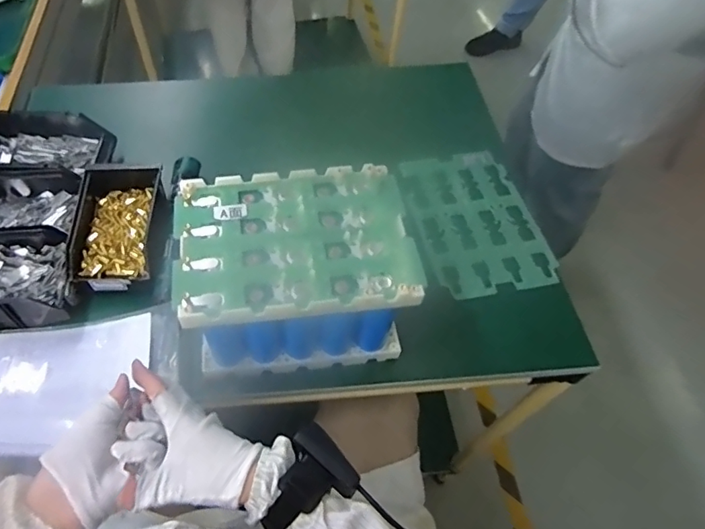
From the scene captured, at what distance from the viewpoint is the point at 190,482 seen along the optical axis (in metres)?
0.380

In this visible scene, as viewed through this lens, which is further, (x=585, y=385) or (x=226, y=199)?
(x=585, y=385)

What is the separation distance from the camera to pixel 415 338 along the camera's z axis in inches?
25.66

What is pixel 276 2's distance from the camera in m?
1.612

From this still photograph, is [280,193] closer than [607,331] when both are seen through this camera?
Yes

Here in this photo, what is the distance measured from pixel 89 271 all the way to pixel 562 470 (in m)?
1.484

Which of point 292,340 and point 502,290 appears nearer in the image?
point 292,340

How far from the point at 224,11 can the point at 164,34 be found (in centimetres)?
37.4

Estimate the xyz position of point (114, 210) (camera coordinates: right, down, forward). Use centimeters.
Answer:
(-33.0, -7.5, 64.8)

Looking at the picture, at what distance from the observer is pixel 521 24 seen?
6.911ft

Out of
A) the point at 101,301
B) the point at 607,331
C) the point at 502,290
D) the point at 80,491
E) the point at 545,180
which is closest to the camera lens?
the point at 80,491

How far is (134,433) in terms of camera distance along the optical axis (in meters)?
0.406

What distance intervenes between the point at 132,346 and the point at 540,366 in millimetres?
499

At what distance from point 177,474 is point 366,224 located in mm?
306

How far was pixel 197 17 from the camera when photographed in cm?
191.3

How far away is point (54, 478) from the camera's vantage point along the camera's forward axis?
36.7 cm

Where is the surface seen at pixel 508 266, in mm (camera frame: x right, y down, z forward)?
(208, 3, 699)

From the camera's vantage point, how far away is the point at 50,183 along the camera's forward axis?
0.650m

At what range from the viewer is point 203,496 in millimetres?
379

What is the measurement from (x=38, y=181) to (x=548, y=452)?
1608 mm

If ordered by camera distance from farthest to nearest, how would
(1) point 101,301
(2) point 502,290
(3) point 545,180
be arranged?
(3) point 545,180 > (2) point 502,290 > (1) point 101,301

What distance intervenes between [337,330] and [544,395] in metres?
0.331

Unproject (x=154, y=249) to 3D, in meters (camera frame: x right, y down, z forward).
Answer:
(-0.252, -0.019, 0.600)
